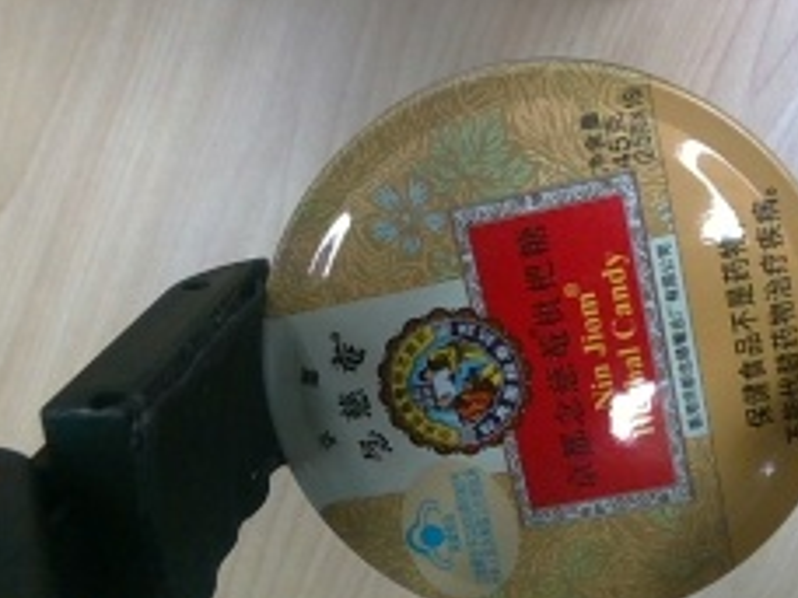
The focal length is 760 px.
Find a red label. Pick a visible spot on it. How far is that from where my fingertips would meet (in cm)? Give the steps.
Where the fingertips would meet: at (540, 337), depth ≈ 11.4 cm
Red label: at (554, 257), depth ≈ 8.5 cm
Ahead = object depth - fingertip depth = 8.5 - 11.4 = -2.9 cm
Right of the fingertips ≈ -0.1 cm
Down from the fingertips ≈ -1.1 cm
Straight-line distance = √(ahead² + right² + down²) = √((-2.9)² + (-0.1)² + (-1.1)²) = 3.1 cm
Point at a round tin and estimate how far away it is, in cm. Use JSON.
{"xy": [554, 326], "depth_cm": 8.7}
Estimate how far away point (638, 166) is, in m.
0.083
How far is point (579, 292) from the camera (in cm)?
8.6
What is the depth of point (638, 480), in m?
0.090
